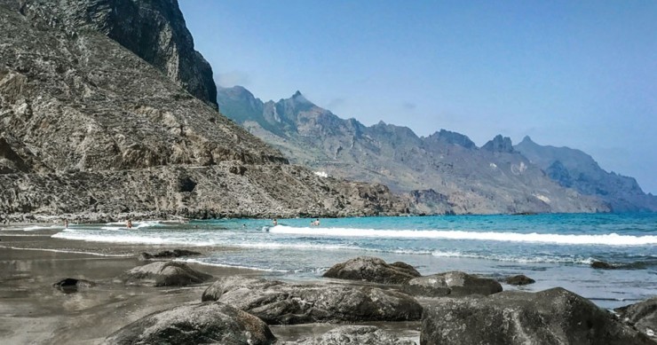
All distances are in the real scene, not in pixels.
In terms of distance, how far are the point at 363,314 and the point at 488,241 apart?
28.7 meters

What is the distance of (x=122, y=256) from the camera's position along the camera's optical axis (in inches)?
942

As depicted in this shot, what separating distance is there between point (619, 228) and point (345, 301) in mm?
53400

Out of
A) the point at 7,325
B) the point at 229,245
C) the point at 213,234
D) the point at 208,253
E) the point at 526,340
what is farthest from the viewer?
the point at 213,234

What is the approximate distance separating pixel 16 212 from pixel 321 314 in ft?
261

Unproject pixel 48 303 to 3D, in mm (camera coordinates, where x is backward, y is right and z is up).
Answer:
(-11281, -5790, -2716)

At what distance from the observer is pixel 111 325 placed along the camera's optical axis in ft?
29.7

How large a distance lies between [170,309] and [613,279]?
44.7ft

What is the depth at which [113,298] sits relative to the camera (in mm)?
12250

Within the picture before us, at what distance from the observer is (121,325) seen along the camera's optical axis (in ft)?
29.7

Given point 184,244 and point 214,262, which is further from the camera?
point 184,244

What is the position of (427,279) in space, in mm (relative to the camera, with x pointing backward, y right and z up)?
(-13062, 2369, -2571)

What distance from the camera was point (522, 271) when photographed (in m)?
18.1

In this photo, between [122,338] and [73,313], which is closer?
[122,338]

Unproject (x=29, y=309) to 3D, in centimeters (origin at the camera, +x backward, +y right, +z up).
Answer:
(-1050, -575, -265)

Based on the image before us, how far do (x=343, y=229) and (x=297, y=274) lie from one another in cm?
4262

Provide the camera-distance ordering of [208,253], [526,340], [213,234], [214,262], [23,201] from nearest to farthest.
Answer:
[526,340]
[214,262]
[208,253]
[213,234]
[23,201]

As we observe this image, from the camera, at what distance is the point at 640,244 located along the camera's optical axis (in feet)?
111

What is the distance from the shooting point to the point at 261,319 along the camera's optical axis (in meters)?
8.79

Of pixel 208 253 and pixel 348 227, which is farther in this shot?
pixel 348 227

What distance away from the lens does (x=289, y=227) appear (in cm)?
6384

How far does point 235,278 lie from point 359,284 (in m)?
4.05

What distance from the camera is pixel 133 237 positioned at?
3991cm
